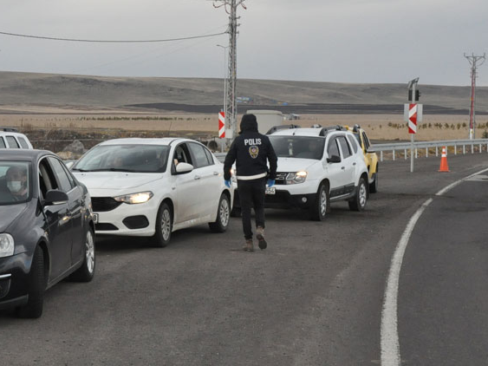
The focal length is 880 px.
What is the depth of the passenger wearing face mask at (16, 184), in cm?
850.0
